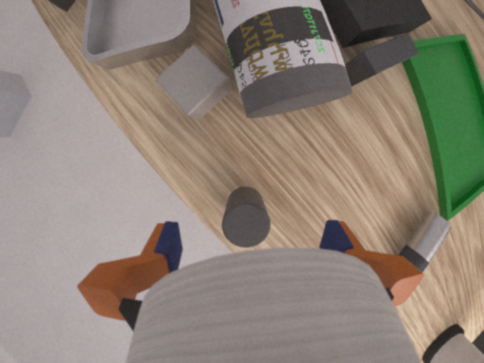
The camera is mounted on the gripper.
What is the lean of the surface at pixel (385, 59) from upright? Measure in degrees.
90 degrees
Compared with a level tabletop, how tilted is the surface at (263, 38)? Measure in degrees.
30 degrees
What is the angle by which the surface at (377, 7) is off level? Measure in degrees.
0 degrees
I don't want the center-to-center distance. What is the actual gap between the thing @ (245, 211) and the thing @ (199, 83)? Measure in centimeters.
6.0 centimetres
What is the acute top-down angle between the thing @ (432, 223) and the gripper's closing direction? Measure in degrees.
56 degrees
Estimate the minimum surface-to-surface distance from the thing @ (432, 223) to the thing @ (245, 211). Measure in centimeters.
14.2 centimetres
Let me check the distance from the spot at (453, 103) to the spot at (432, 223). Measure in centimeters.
13.1 centimetres
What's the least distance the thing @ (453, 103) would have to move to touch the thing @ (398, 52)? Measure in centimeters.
1.4 centimetres
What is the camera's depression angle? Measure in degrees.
81 degrees
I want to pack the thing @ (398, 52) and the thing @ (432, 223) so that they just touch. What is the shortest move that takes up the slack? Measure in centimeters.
13.7 centimetres
